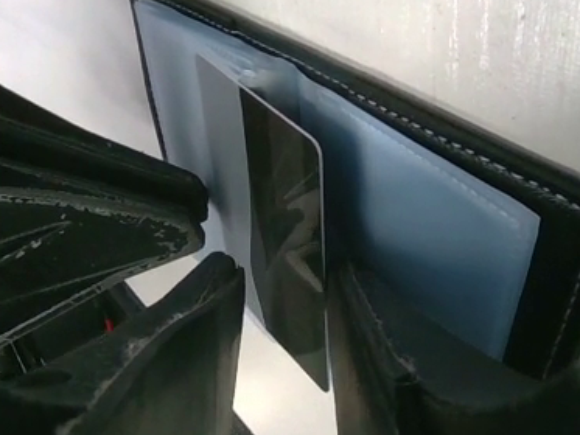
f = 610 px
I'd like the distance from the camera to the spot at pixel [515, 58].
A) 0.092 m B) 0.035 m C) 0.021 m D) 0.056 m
A
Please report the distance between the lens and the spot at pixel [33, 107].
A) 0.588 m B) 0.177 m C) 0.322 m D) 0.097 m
B
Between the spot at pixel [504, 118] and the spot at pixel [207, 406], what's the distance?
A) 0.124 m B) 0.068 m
B
